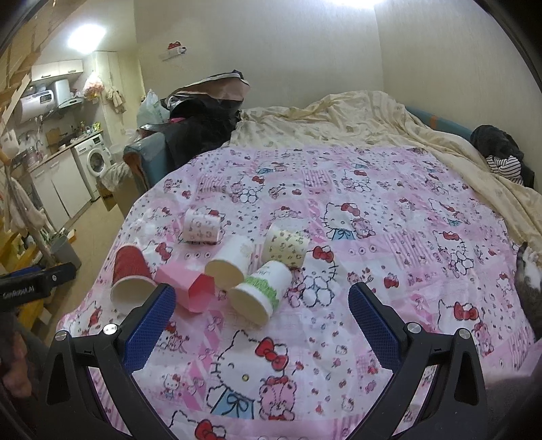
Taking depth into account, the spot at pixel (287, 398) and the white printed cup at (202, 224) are 33.5 cm apart.
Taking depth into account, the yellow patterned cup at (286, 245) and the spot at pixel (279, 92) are 149.1 cm apart.
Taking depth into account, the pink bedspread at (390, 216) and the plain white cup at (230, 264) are 37.4 cm apart.
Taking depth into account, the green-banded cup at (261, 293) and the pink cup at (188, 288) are 10.3 cm apart.
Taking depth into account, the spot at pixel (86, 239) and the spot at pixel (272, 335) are 196.5 cm apart.
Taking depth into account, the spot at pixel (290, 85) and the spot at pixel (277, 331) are 164.3 cm apart.
